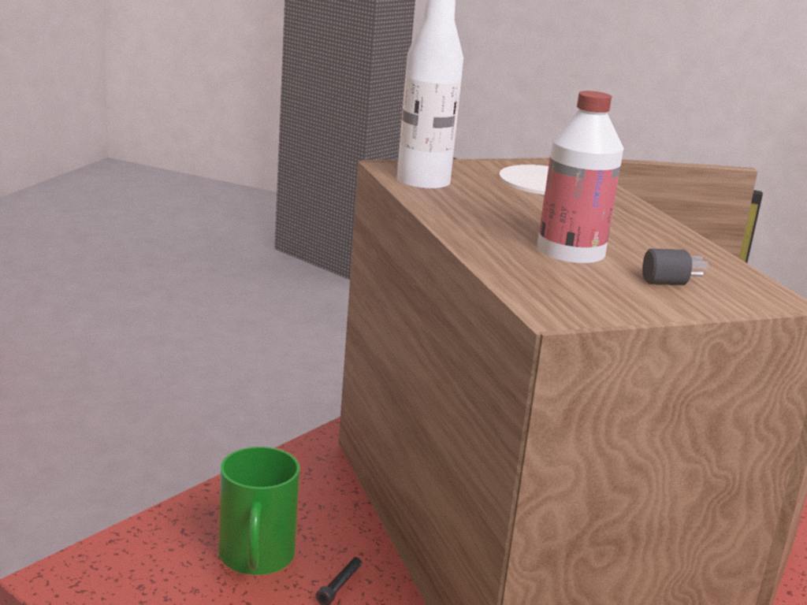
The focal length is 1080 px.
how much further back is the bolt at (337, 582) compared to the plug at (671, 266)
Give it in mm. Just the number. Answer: 168
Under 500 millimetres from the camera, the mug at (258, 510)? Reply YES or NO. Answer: NO.
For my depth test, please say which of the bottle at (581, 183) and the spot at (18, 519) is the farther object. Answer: spot at (18, 519)
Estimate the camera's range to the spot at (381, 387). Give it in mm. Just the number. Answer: 1219
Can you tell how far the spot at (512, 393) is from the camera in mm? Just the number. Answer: 894
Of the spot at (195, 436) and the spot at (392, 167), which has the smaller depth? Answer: spot at (392, 167)
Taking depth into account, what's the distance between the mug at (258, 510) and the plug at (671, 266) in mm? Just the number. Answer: 473
